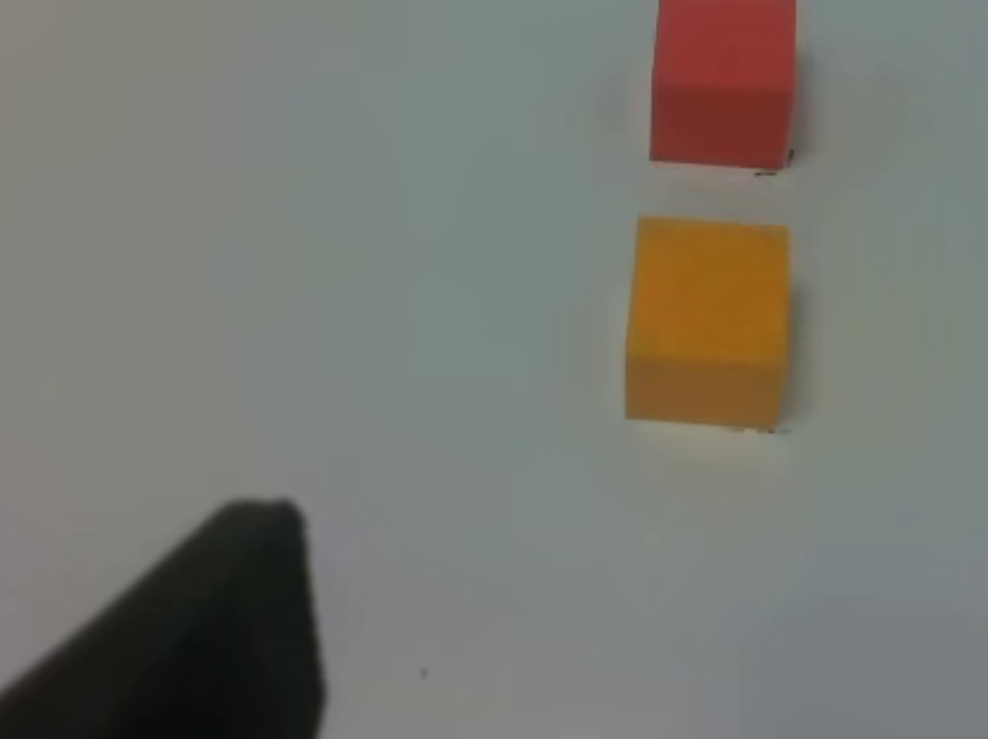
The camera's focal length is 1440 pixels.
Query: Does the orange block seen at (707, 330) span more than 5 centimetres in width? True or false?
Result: false
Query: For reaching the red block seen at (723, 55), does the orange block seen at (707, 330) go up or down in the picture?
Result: up
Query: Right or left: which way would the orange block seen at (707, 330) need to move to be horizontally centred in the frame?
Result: left
